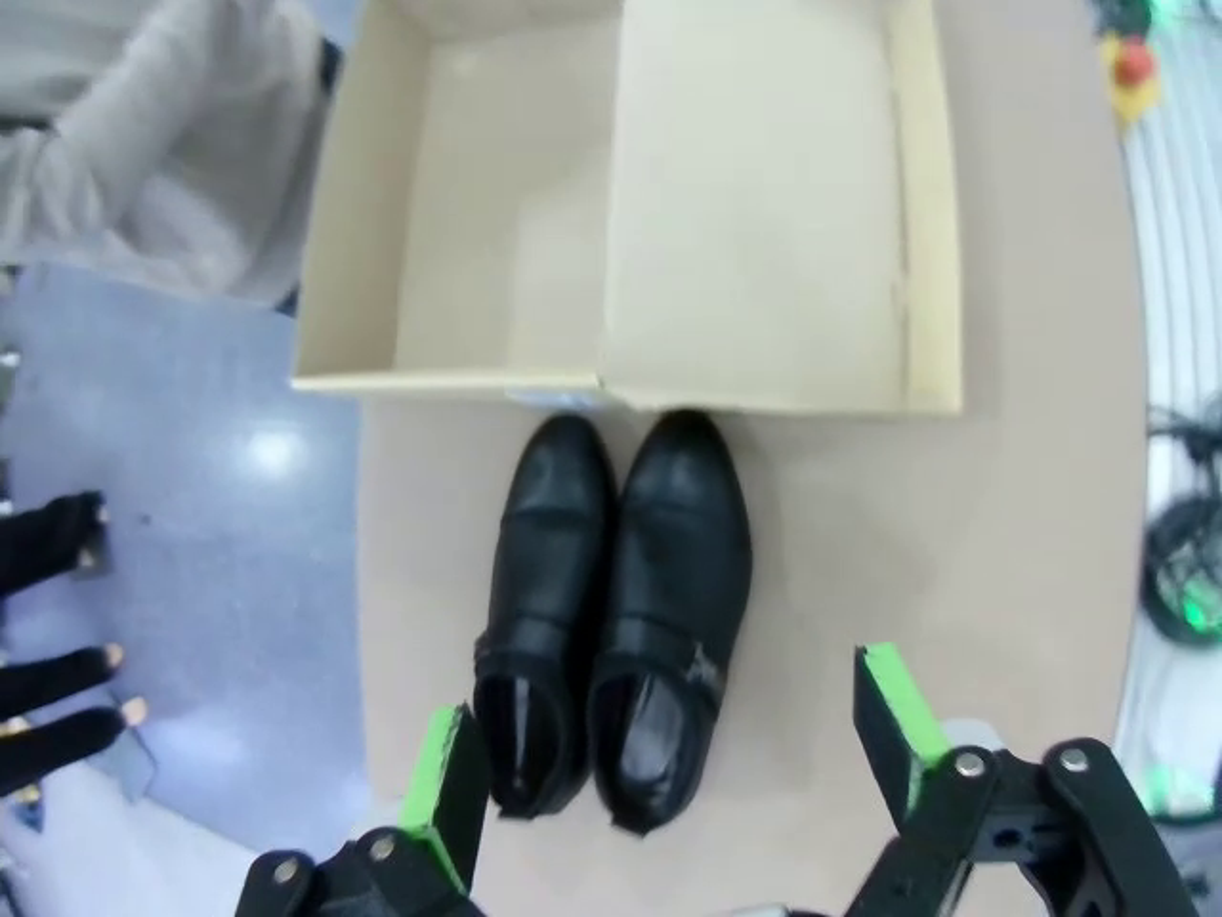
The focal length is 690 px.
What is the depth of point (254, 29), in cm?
41.7
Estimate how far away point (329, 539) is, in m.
1.550
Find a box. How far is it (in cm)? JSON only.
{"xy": [652, 205], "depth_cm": 36.5}
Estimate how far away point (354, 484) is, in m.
1.526
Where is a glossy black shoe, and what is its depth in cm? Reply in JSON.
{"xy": [537, 648], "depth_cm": 41.1}
